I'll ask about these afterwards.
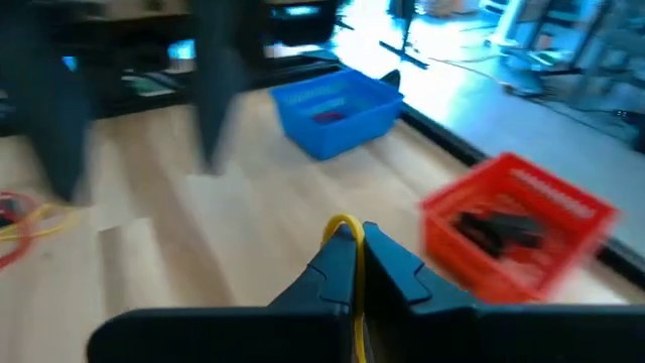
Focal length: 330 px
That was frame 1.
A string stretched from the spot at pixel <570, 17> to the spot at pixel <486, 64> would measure 92 cm.
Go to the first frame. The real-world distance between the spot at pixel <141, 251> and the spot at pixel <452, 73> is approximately 312 cm.
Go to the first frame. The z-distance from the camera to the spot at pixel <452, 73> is 294 cm.
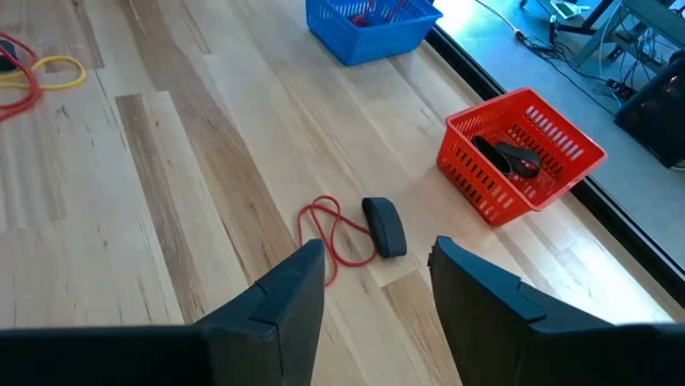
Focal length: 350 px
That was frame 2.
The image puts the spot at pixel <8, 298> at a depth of 20 cm.
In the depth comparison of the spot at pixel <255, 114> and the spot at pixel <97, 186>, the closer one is the spot at pixel <97, 186>.
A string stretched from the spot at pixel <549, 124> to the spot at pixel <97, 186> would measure 43 cm.
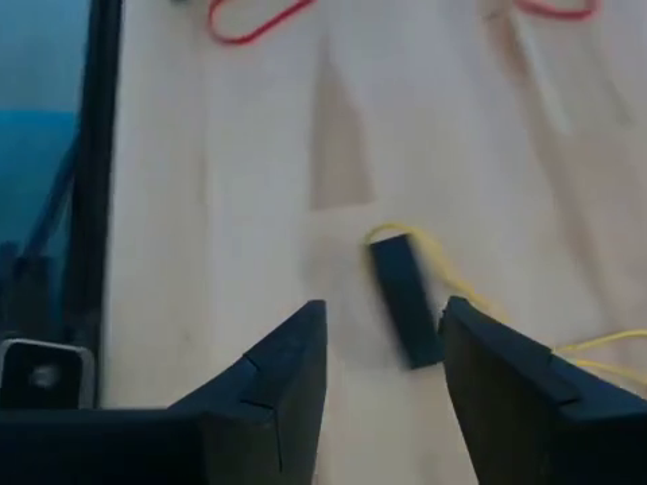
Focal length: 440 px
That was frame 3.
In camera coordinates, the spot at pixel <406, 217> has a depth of 20 cm.
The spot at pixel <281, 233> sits 21 cm from the camera.
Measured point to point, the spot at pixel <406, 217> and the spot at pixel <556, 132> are 9 cm apart.
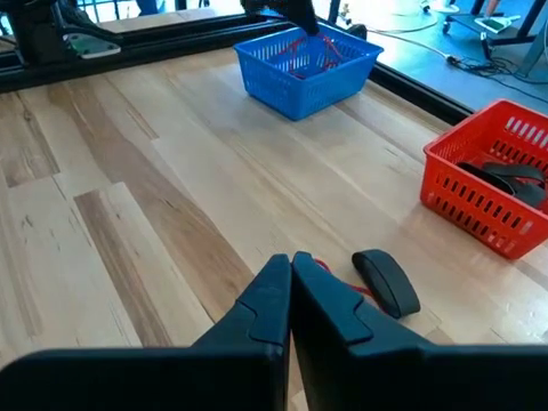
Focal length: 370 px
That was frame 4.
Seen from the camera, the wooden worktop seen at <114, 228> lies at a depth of 29 cm.
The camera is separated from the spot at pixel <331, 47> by 50 cm.
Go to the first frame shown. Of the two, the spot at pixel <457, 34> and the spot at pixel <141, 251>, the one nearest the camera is the spot at pixel <141, 251>.
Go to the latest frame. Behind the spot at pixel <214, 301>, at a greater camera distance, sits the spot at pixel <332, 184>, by 10 cm.
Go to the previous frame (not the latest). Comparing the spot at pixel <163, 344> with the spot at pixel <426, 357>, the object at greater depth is the spot at pixel <163, 344>.
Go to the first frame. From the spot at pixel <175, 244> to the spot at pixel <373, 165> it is 24 cm.
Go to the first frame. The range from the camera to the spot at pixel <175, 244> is 30 cm.
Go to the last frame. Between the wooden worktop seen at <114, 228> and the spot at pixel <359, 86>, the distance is 34 cm.
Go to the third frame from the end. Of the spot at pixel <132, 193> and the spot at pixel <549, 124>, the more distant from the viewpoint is the spot at pixel <549, 124>.
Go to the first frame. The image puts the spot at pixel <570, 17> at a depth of 312 cm.
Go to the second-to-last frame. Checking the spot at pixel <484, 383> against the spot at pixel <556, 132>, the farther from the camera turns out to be the spot at pixel <556, 132>.
